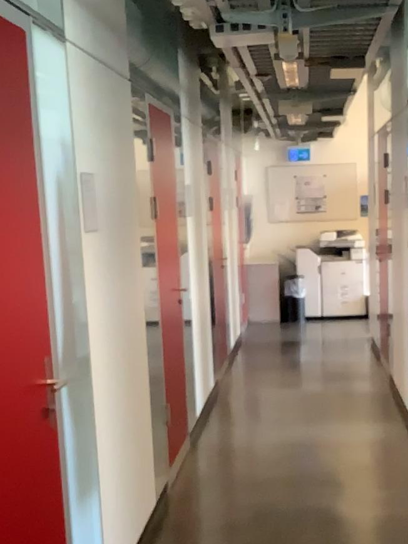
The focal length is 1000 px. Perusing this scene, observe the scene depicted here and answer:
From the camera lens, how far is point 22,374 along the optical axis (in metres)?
2.87

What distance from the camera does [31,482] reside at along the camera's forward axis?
2907 millimetres

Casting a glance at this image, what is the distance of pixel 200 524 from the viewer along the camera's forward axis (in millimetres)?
4855

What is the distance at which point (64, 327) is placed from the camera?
3.50 metres

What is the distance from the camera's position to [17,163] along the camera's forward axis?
116 inches

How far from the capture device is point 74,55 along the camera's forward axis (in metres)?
3.74
